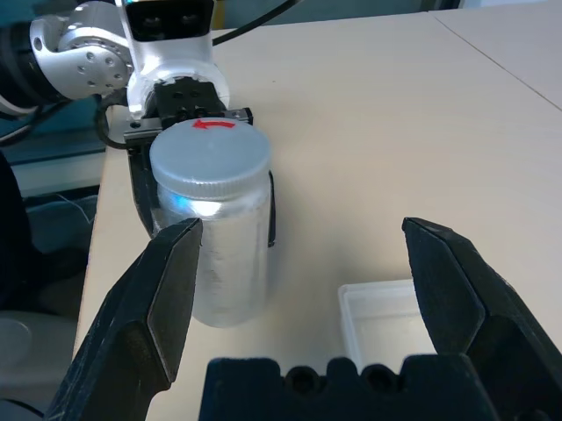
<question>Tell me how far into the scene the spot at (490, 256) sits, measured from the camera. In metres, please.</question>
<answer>0.306 m.</answer>
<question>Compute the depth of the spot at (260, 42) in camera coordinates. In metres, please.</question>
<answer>0.639 m.</answer>
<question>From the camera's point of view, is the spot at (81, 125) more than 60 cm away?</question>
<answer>Yes.</answer>
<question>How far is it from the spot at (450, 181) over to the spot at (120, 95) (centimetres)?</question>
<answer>33.4 cm.</answer>
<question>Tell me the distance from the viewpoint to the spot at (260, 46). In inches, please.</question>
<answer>24.7 in.</answer>
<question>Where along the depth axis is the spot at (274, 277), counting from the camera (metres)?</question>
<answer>0.295 m.</answer>
